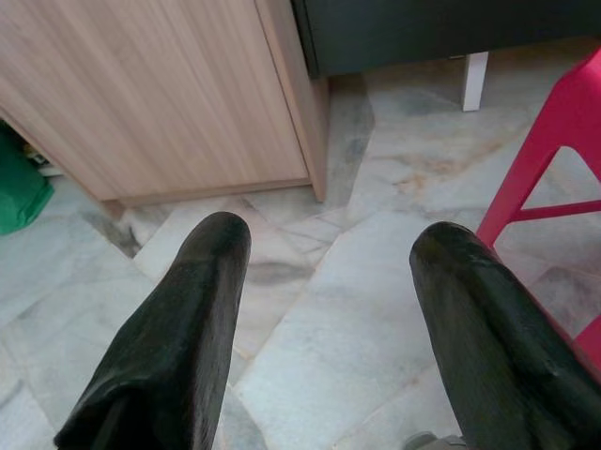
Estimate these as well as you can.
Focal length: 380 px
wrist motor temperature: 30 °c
how far away is pixel (581,71) from the camera in this shot
Answer:
34.6 cm
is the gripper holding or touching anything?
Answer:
no, there's nothing between the fingers and it doesn't seem to be touching anything.
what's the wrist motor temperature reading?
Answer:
the wrist motor is reading 30 °c.
In this image, which is closer: pixel (161,66) or the red stool leg at (535,159)?
Answer:
the red stool leg at (535,159)
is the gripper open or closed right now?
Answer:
it's open, with a wide gap between the two fingers.
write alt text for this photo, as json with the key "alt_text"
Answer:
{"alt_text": "two dark gripper fingers above a marble-look floor, with a light wood-grain cabinet at the upper left and a pinkish-red stool on the right"}
Length of the straight line joining the red stool leg at (535,159) and pixel (427,184)?
Answer:
41.7 cm
